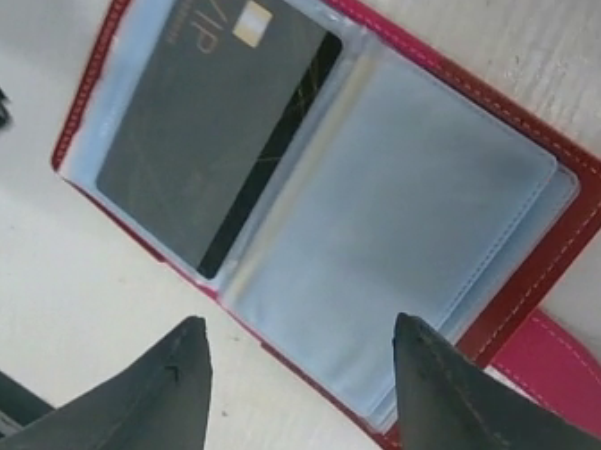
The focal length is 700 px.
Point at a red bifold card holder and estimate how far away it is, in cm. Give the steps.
Location: (290, 150)
Endpoints: (196, 285), (403, 32)
Apparent size = sqrt((403 - 196)**2 + (285 - 32)**2) = 327 px
Actual size ~ 9.9 cm
Distance = focal length * actual size / apparent size = 700 * 9.9 / 327 = 21.2 cm
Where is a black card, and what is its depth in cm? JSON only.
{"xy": [238, 68], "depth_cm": 20.2}
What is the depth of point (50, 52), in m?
0.24
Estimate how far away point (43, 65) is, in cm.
24.4
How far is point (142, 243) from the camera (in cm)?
23.3
